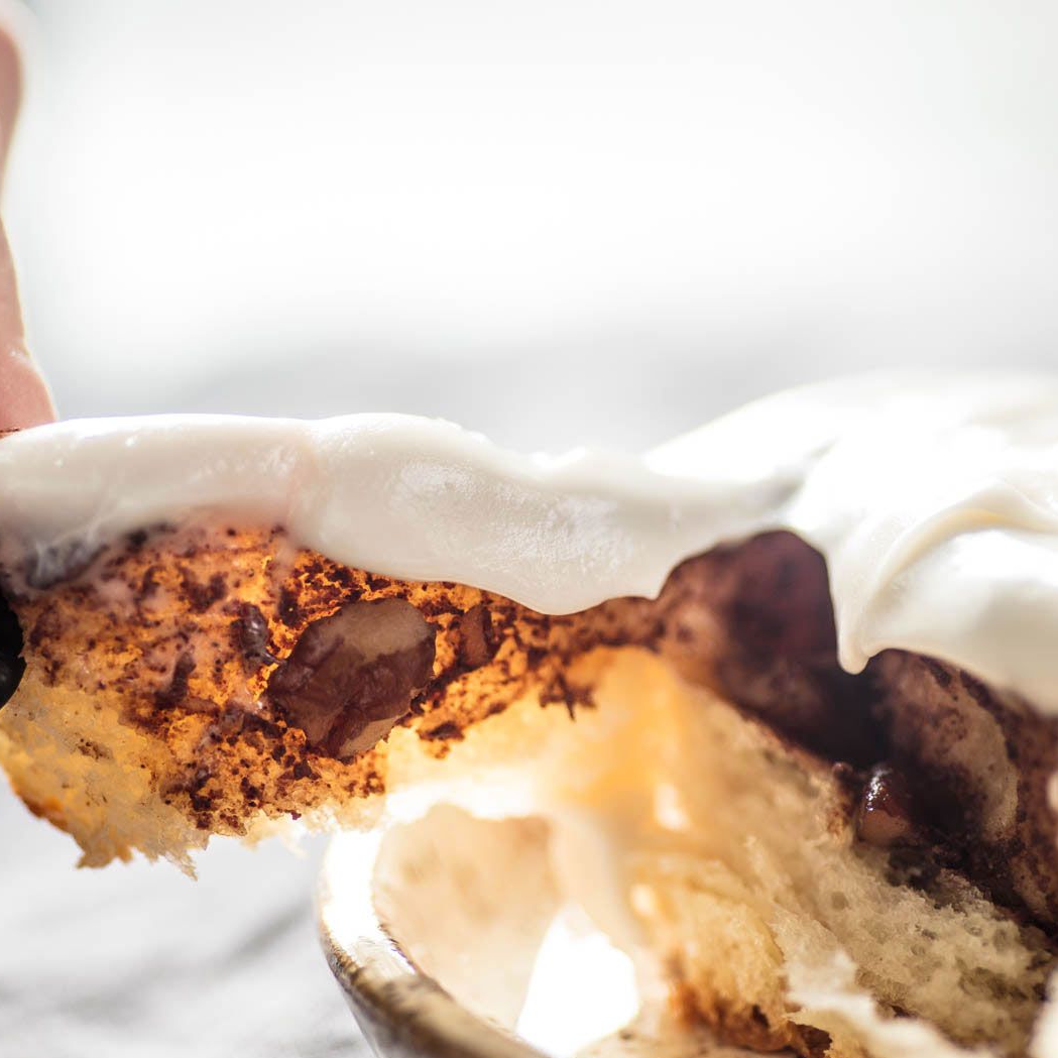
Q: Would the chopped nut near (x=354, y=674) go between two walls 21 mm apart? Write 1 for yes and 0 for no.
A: 1
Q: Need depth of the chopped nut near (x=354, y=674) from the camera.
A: roughly 0.163 m
